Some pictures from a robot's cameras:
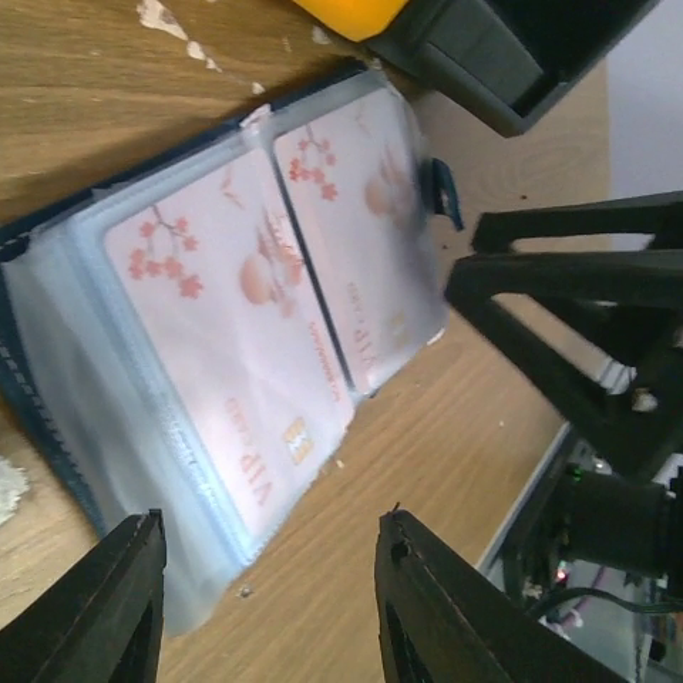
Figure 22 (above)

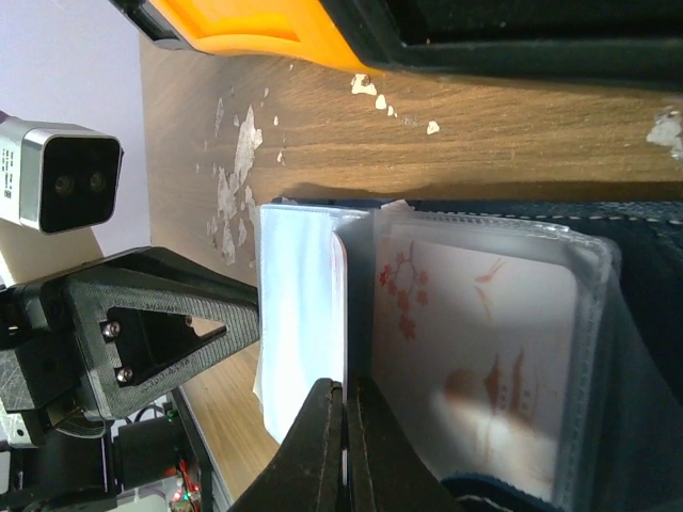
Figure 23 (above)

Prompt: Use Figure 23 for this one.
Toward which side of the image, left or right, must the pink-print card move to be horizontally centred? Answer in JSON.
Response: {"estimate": "left"}

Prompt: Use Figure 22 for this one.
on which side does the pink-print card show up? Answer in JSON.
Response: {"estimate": "left"}

